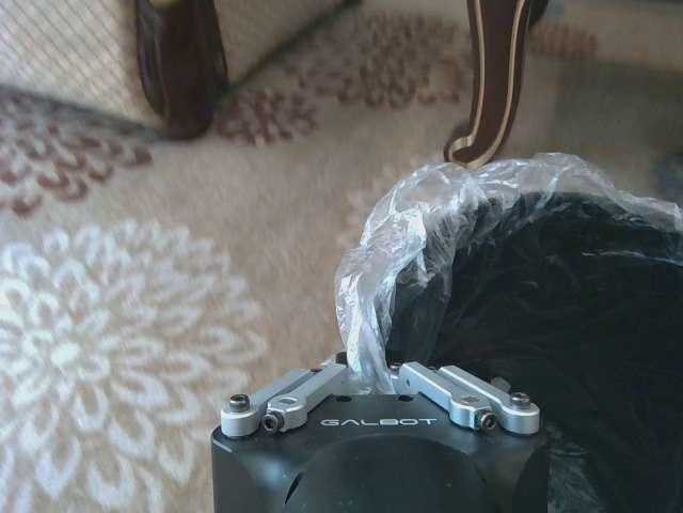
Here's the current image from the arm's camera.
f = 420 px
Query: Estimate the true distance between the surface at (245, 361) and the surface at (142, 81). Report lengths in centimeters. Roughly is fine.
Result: 47 centimetres
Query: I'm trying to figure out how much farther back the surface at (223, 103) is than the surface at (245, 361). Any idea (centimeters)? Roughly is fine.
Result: 40 centimetres
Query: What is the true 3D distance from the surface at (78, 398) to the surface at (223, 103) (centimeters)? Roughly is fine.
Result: 64 centimetres
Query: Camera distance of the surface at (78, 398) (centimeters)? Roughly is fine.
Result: 44 centimetres
